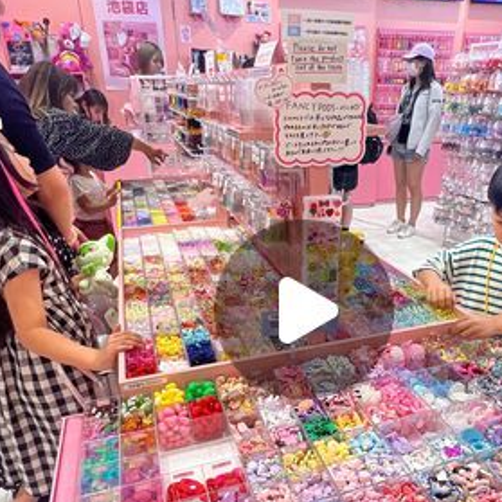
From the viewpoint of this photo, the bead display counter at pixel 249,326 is 1.76 m away.
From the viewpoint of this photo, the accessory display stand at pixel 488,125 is 4.50 m away.
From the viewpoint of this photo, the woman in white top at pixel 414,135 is 4.83 m away.
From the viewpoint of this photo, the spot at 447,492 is 1.36 m away.
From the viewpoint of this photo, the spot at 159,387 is 1.60 m away.
